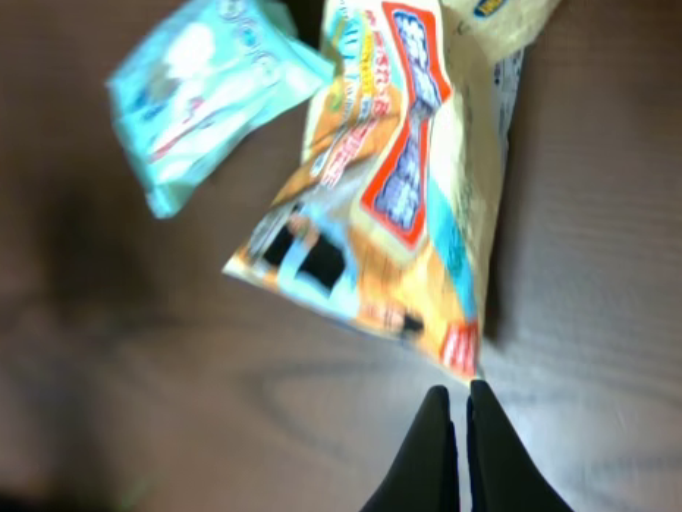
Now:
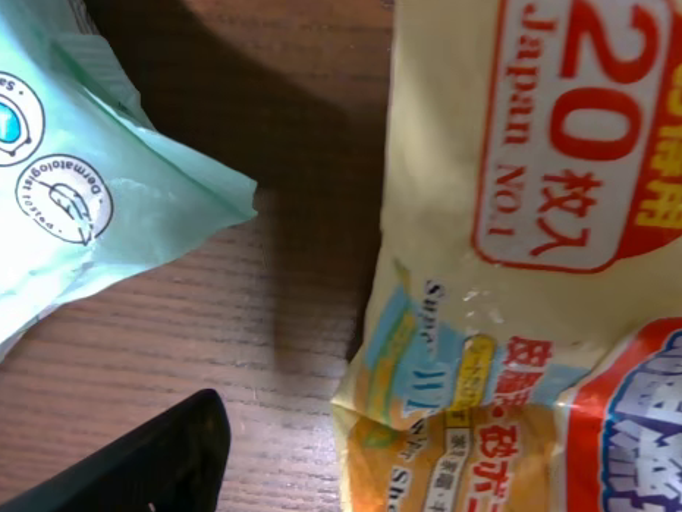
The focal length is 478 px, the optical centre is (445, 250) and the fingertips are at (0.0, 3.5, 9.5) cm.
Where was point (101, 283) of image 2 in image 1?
[278, 109]
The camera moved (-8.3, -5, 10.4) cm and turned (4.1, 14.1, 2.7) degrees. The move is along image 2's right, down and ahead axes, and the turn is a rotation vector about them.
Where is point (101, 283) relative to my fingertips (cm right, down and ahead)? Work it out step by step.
Same point in image 1: (278, 109)
Lens distortion: small
With the camera's turn undone = (278, 109) rotated by (-4.1, -14.1, -2.7) degrees = (129, 142)
Parallax in y = 142 - 283 = -141 px
Pixels from centre = 142 - 250 = -108 px
Depth = (focal length * move down - pixels from centre * move ahead) / parallax = (478 * (-5) - (-108) * 10.4) / (-141) = (-2390 - (-1123.2)) / (-141) = -1266.8 / (-141) = 9.0 cm
Right of the camera = (x - centre x) * depth / focal length = (101 - 445) * 9.0 / 478 = -6.5 cm
Down from the camera = (y - centre y) * depth / focal length = (283 - 250) * 9.0 / 478 = 0.6 cm
From the fingertips = (right, down, depth) - fingertips = (-6.5, 0.6, 9.0) - (0.0, 3.5, 9.5) = (-6.5, -2.9, -0.5) cm
Between the fingers? no
